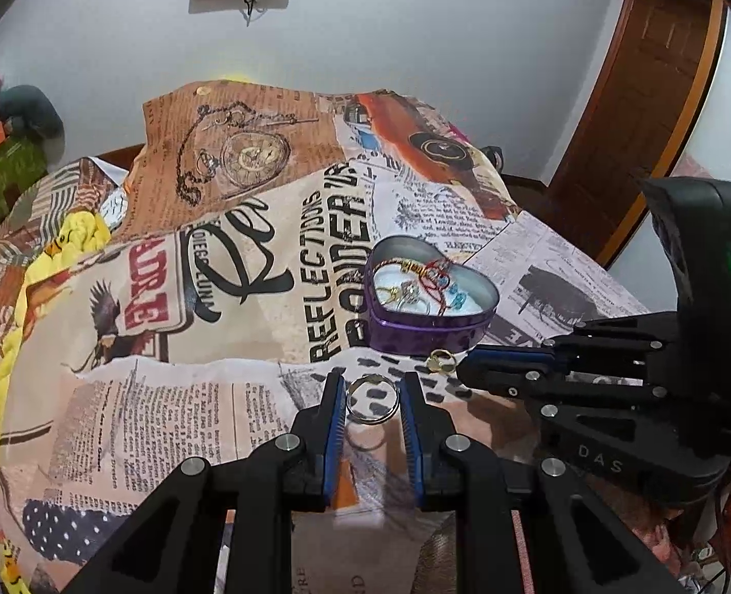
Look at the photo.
(1) Could you estimate how far point (484, 50) is from the camera (metres)?
Solution: 1.18 metres
(2) point (339, 524) further from lens than point (196, 312)
Solution: No
(3) What's the camera depth reading for point (144, 166) (metres)?
Solution: 0.46 metres
(4) Between point (339, 524) and point (144, 166), how far is it (metres)?
Solution: 0.65 metres
